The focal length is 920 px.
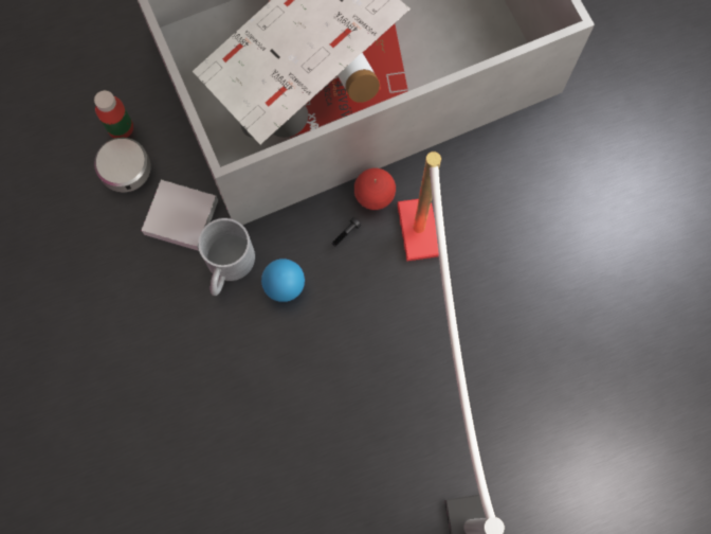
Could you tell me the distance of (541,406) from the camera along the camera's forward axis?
4.658 feet

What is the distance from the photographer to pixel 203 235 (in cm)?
142.2

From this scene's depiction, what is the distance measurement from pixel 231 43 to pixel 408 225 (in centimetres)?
40.1

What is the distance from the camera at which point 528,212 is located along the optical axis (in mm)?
1506

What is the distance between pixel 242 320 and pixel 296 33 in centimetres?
45.2

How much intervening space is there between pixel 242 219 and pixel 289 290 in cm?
15.2

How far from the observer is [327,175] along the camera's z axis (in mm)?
1457

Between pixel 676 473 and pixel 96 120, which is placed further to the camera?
pixel 96 120

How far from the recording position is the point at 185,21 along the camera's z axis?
1597 mm

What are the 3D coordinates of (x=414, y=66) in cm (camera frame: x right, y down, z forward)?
(10.1, -34.3, 157.5)

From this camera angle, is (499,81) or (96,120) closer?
(499,81)

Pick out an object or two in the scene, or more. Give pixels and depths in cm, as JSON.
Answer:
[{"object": "mug", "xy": [225, 250], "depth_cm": 148.4}, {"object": "ball", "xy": [283, 280], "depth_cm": 140.6}, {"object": "box", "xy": [179, 214], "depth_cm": 147.9}]

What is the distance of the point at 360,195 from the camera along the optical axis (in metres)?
1.464

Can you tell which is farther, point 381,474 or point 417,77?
point 417,77

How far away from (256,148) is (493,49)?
44.4 cm

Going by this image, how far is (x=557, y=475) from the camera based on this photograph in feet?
4.564

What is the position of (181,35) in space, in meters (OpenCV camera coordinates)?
(-0.299, -0.397, 1.590)

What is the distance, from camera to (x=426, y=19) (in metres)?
1.599
